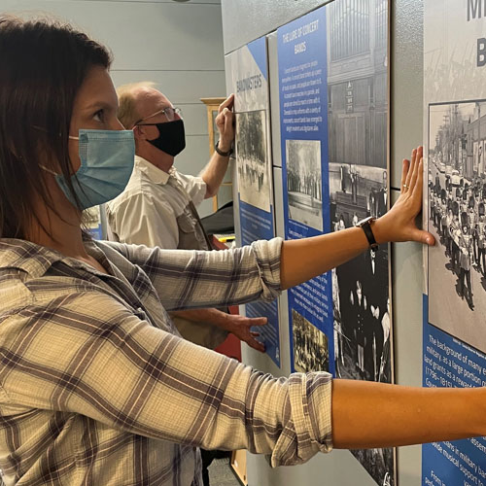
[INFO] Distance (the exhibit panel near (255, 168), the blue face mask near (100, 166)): 0.87 meters
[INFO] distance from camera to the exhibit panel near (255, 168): 1.96 meters
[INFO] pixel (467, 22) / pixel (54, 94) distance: 0.53 meters
